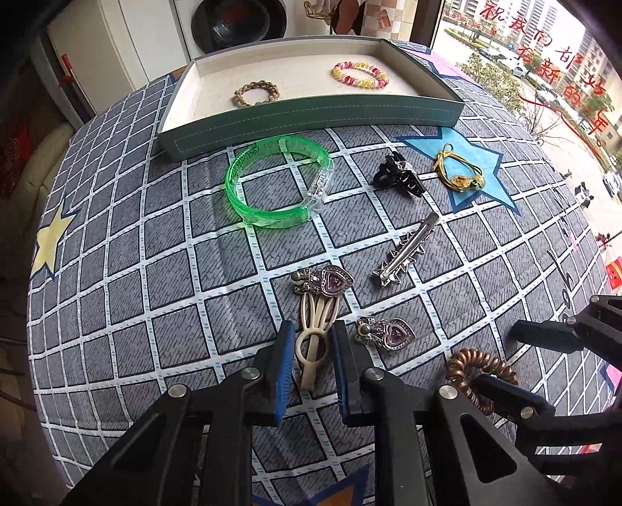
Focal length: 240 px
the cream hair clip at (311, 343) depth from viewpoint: 124 millimetres
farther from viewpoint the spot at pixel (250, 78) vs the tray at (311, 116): the spot at pixel (250, 78)
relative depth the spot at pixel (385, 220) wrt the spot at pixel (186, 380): 37 millimetres
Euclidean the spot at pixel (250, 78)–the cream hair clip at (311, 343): 299 millimetres
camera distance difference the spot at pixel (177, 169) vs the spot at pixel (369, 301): 37 millimetres
